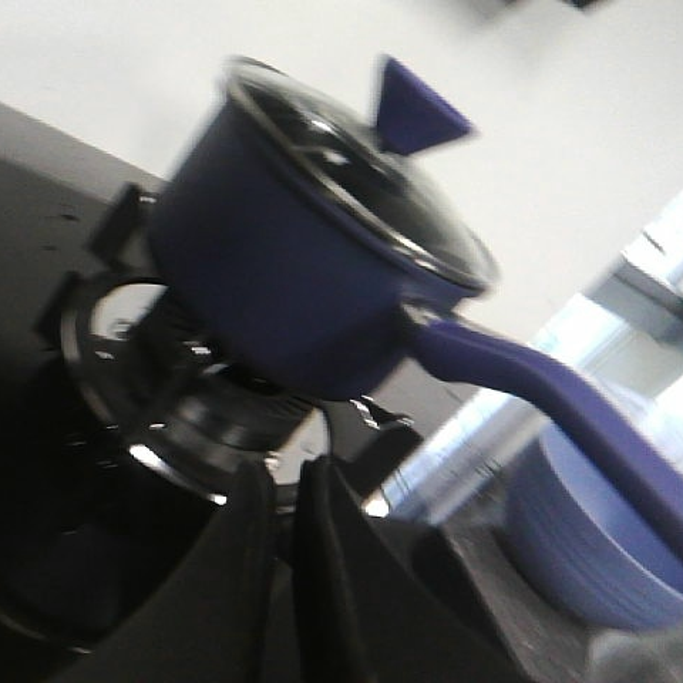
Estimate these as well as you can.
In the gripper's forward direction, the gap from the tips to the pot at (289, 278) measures 0.178 m.
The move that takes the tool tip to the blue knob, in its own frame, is 0.062 m to the right, 0.045 m up and 0.236 m forward.
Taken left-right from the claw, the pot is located 0.003 m to the right.
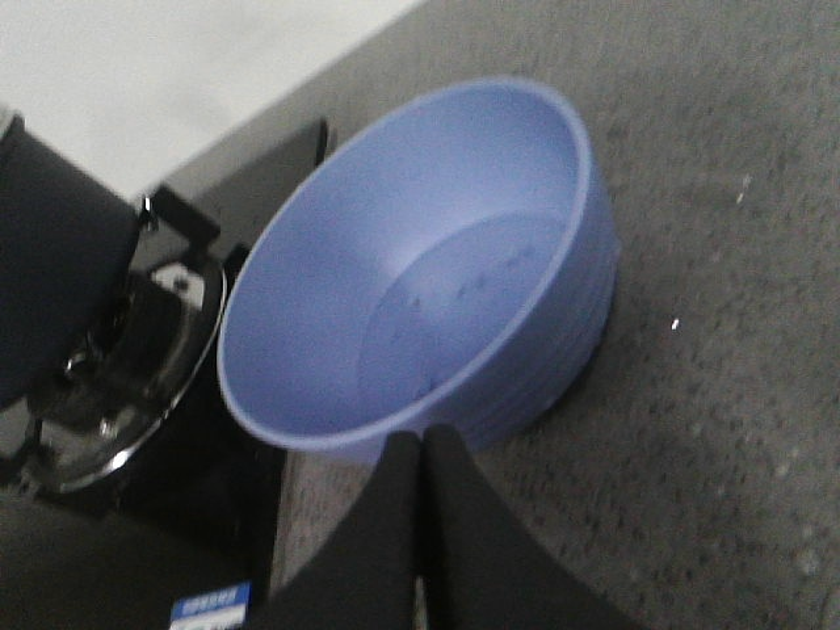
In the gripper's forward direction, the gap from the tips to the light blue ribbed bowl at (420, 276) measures 0.161 m.
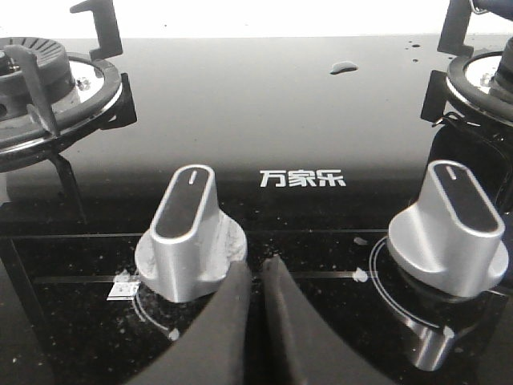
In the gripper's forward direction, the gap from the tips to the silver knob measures 0.016 m.
